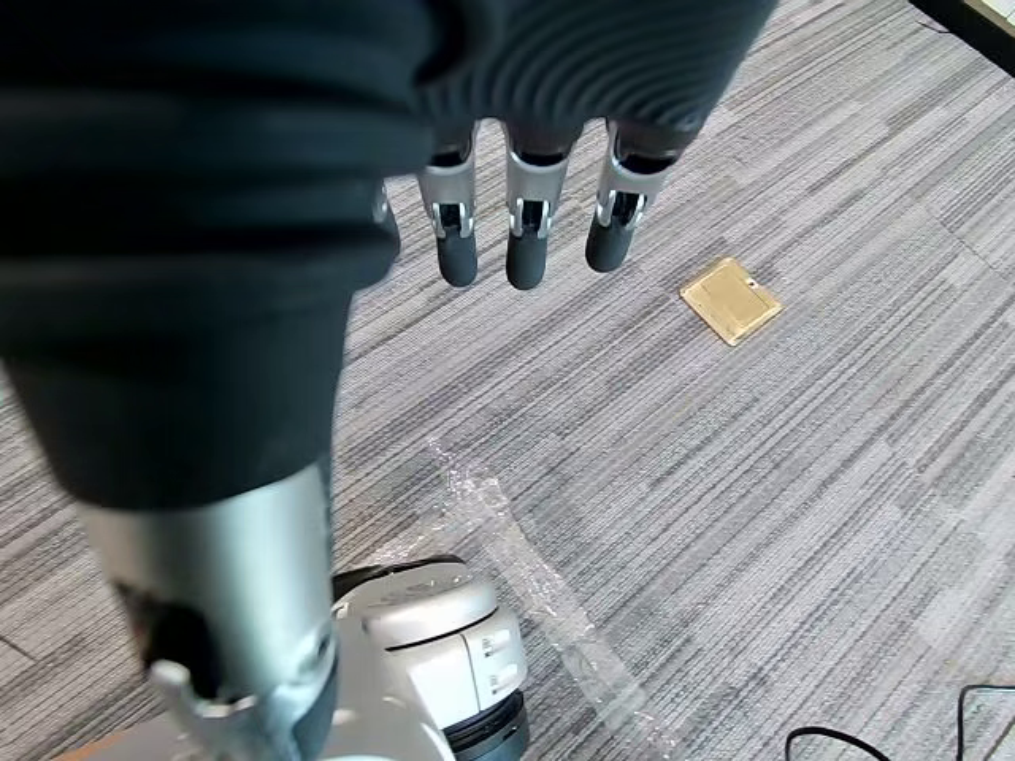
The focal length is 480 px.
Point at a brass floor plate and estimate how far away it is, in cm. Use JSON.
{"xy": [727, 300], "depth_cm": 77.4}
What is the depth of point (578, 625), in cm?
60.8
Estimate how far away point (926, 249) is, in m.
0.846
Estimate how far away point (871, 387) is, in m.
0.748
